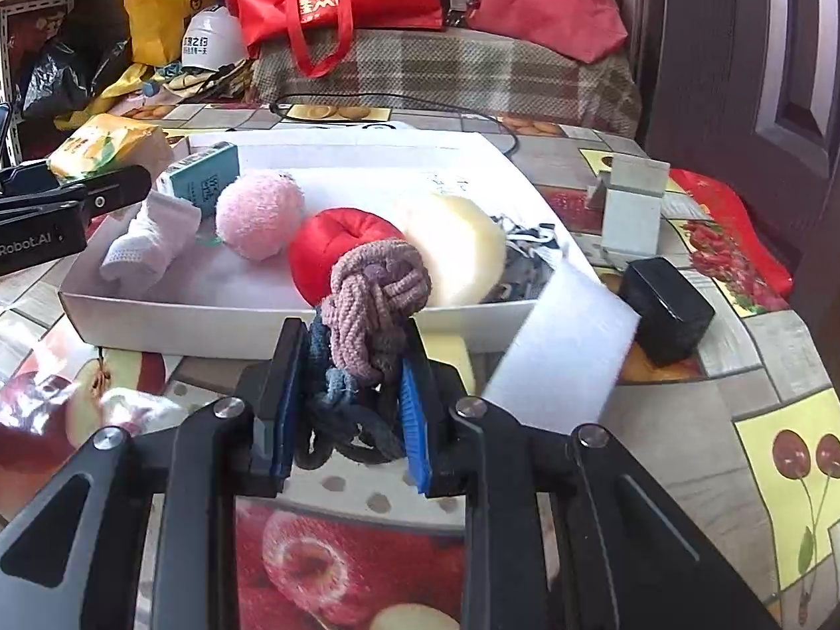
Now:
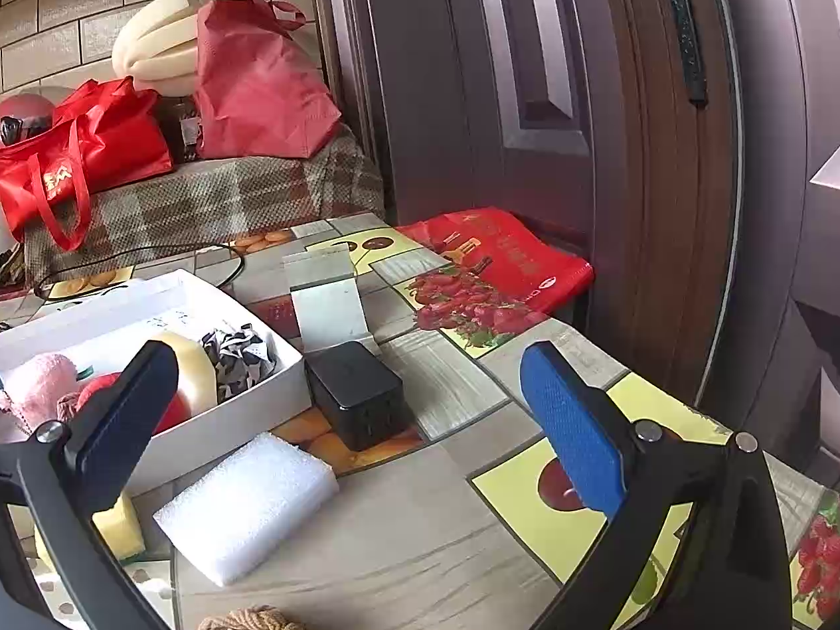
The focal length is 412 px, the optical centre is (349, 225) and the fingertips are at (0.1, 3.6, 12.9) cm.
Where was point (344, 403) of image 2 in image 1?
[675, 315]
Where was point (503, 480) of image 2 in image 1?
[753, 432]
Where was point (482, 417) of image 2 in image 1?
[743, 371]
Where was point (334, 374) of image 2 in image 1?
[658, 284]
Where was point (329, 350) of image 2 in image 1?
[646, 260]
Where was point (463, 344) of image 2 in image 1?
[731, 300]
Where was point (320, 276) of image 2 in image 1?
[640, 185]
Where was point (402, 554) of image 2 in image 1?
[685, 473]
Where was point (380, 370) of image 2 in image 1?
[695, 294]
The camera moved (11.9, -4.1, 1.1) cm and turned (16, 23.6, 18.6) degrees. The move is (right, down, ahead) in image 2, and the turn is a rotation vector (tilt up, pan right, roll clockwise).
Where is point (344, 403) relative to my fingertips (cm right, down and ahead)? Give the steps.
In image 1: (675, 315)
Lens distortion: too large to triangulate
Depth ~ 20.8 cm
Right of the camera ~ -0.2 cm
Down from the camera ~ 9.6 cm
Offset = (right, down, depth) - fingertips = (-0.2, 9.6, 20.8) - (0.1, 3.6, 12.9) = (-0.3, 6.0, 7.9) cm
Is that point where the fingertips would close? no
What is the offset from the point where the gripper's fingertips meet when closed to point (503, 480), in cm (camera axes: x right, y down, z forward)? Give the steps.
In image 1: (753, 432)
Lens distortion: too large to triangulate
Depth ~ 16.8 cm
Right of the camera ~ 7.8 cm
Down from the camera ~ 12.9 cm
Offset = (right, down, depth) - fingertips = (7.8, 12.9, 16.8) - (0.1, 3.6, 12.9) = (7.7, 9.3, 3.9) cm
Is that point where the fingertips would close? no
